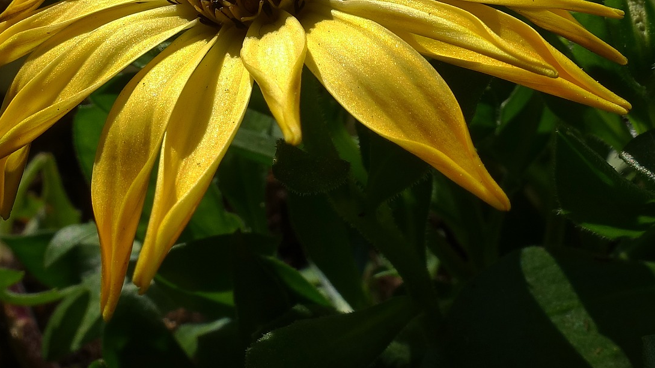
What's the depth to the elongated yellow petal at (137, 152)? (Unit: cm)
approximately 12.7 centimeters
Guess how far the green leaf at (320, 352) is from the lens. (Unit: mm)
approximately 146 millimeters
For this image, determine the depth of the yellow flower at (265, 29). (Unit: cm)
approximately 13.9 centimeters
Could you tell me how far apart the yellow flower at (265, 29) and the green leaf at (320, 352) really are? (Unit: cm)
approximately 3.5 centimeters
